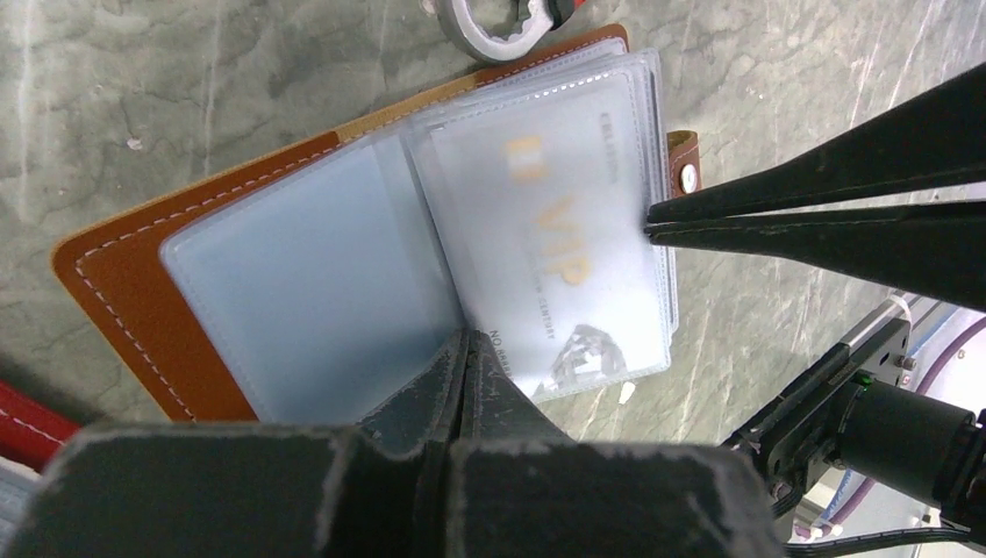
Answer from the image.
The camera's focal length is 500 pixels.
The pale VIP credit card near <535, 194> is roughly 2.1 in across.
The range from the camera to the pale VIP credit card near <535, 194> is 5.1 in.
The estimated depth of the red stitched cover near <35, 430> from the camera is 3.7 in.
